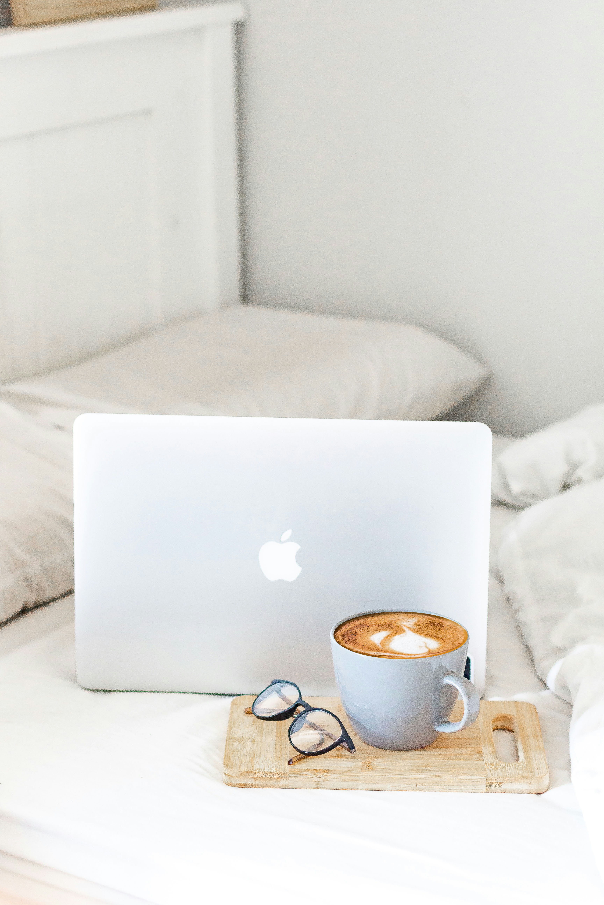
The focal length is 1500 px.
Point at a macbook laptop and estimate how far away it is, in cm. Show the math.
Location: (266, 545)
Endpoints: (78, 570), (487, 512)
Span in the image = √((487 − 78)² + (570 − 512)²) = 413 px
Real span ≈ 34.6 cm
Distance from the camera = focal length × real span / span in the image = 1500 × 34.6 / 413 = 125.7 cm
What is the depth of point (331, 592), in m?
1.263
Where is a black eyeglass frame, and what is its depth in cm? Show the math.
Location: (301, 713)
Endpoints: (260, 692), (354, 752)
Span in the image = √((354 − 260)² + (752 − 692)²) = 112 px
Real span ≈ 9.0 cm
Distance from the camera = focal length × real span / span in the image = 1500 × 9.0 / 112 = 120.5 cm
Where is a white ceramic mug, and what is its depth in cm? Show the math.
Location: (402, 694)
Endpoints: (337, 681), (478, 709)
Span in the image = √((478 − 337)² + (709 − 681)²) = 144 px
Real span ≈ 11.1 cm
Distance from the camera = focal length × real span / span in the image = 1500 × 11.1 / 144 = 115.6 cm
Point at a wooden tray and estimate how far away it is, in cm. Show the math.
Location: (388, 768)
Endpoints: (225, 755), (543, 755)
Span in the image = 543 − 225 = 318 px
Real span ≈ 24.9 cm
Distance from the camera = focal length × real span / span in the image = 1500 × 24.9 / 318 = 117.5 cm
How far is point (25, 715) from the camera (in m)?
1.275
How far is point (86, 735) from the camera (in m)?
1.241
